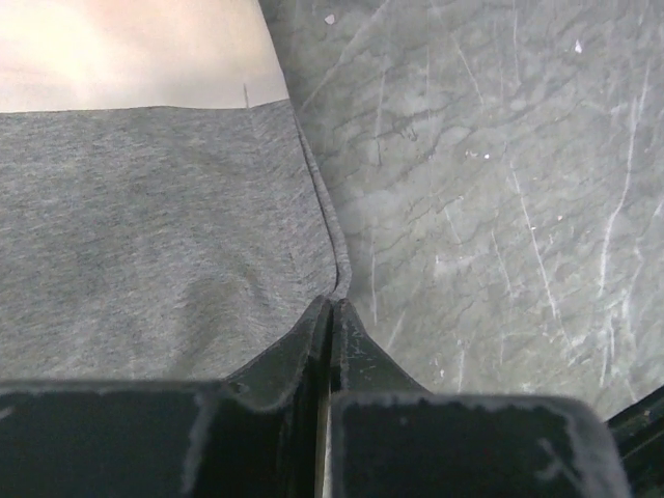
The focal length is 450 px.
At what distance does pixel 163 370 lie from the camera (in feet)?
0.582

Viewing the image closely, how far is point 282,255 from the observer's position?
187mm

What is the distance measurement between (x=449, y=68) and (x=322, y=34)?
62mm

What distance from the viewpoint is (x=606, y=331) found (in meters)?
0.251

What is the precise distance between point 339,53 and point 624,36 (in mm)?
164

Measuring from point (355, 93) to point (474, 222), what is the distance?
84 millimetres

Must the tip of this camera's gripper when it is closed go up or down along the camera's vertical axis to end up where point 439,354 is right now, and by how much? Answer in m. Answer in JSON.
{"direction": "down", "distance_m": 0.034}

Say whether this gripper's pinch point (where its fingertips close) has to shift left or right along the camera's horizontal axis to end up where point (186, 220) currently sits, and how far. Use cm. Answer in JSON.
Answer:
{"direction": "left", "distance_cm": 5.7}

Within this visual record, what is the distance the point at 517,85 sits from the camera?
0.711ft

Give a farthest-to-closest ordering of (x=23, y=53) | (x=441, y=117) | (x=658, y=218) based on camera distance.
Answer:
(x=658, y=218) → (x=441, y=117) → (x=23, y=53)

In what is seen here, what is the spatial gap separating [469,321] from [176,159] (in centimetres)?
15.4

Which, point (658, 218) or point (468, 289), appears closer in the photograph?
point (468, 289)

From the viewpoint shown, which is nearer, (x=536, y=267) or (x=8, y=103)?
(x=8, y=103)

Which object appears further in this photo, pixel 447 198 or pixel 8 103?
pixel 447 198

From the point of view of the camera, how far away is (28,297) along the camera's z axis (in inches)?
6.50

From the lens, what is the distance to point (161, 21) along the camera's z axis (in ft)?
0.551

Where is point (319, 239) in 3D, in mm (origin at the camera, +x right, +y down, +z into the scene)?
(-5, -4, 186)

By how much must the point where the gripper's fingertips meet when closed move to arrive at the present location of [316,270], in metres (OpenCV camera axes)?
(-0.007, -0.010, 0.039)

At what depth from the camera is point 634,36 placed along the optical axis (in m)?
0.236

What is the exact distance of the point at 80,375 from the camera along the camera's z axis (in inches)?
6.67

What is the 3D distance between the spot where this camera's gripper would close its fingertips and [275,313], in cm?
4.8

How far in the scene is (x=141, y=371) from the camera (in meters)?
0.175

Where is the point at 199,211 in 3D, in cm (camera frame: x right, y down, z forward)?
(-5.1, -1.5, 17.7)

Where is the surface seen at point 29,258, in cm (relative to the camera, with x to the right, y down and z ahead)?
(-10.8, 0.4, 16.3)

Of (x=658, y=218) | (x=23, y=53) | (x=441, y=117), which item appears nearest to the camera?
(x=23, y=53)

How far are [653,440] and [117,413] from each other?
327 mm

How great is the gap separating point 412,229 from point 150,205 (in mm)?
112
